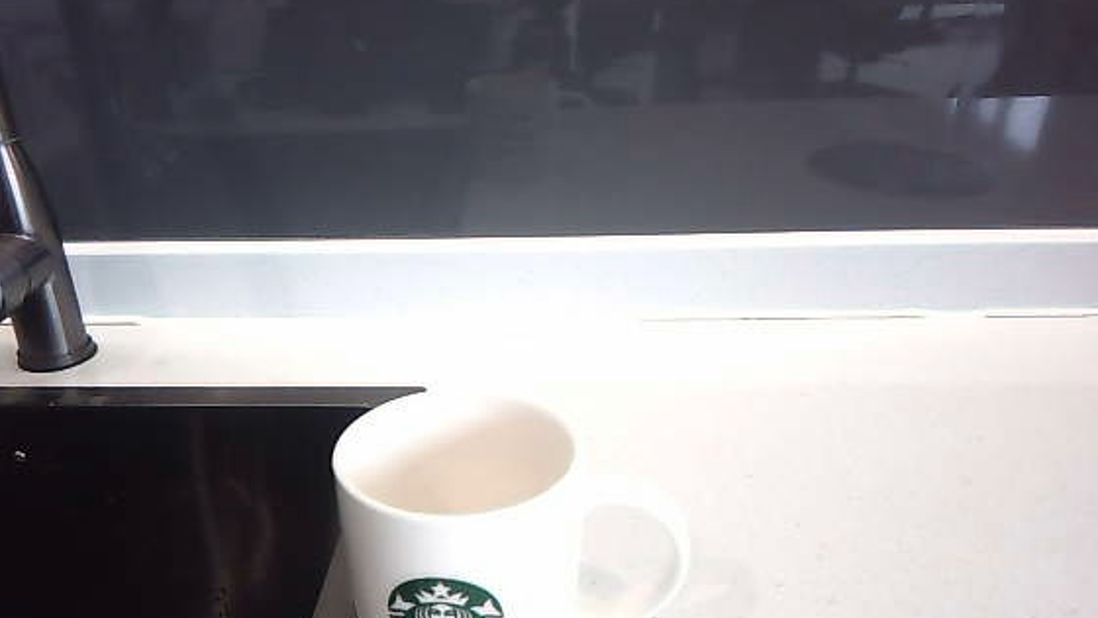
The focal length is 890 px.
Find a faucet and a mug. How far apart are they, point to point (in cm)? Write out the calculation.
Faucet: at (10, 273), depth ≈ 51.6 cm
Mug: at (467, 493), depth ≈ 35.0 cm
Offset across the image ≈ 28.7 cm
Depth offset = 51.6 − 35.0 = 16.6 cm
Distance = √(offset across the image² + depth offset²) = √(28.7² + 16.6²) = 33.2 cm
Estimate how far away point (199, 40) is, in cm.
57.3
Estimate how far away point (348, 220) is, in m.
0.625
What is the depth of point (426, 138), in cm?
59.6
